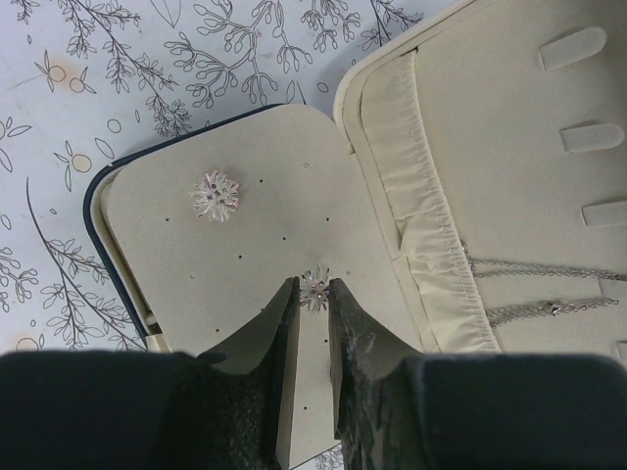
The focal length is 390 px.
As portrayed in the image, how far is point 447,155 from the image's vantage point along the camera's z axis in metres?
0.152

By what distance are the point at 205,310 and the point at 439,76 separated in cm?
13.1

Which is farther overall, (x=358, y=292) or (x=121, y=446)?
(x=358, y=292)

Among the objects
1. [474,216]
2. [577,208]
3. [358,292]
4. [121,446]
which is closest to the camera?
[121,446]

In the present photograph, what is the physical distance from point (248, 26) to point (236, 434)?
0.621 feet

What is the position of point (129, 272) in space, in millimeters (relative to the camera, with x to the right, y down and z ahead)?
(-77, 14, 157)

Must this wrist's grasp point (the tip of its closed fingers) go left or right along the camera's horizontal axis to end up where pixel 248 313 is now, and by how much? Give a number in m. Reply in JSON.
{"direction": "left", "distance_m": 0.029}

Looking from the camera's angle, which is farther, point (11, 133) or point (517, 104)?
point (11, 133)

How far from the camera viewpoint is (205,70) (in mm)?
184

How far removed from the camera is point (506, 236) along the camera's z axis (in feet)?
0.486

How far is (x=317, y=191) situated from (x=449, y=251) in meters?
0.062

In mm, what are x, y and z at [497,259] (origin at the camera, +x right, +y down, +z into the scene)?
(73, 8, 155)

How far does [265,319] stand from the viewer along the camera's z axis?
10.1 cm

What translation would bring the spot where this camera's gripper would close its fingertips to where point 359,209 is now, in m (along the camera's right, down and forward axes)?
(0.019, -0.032, 0.022)

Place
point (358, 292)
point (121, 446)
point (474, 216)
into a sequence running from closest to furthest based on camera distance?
point (121, 446)
point (474, 216)
point (358, 292)

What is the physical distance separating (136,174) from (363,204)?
3.75 inches

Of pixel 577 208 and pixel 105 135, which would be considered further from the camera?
pixel 105 135

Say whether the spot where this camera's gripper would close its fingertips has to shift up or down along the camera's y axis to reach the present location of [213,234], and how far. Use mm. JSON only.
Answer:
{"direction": "up", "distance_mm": 21}

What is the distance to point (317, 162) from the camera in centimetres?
16.6

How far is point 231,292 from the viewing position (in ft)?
0.534

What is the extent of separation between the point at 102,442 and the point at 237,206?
0.132m

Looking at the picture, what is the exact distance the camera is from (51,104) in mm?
170

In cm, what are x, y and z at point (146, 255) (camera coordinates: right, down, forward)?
(-6.9, 0.6, 15.4)

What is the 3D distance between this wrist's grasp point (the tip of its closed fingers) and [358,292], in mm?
32

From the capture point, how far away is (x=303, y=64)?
7.64 inches

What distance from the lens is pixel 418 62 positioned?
5.69 inches

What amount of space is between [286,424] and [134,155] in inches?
4.71
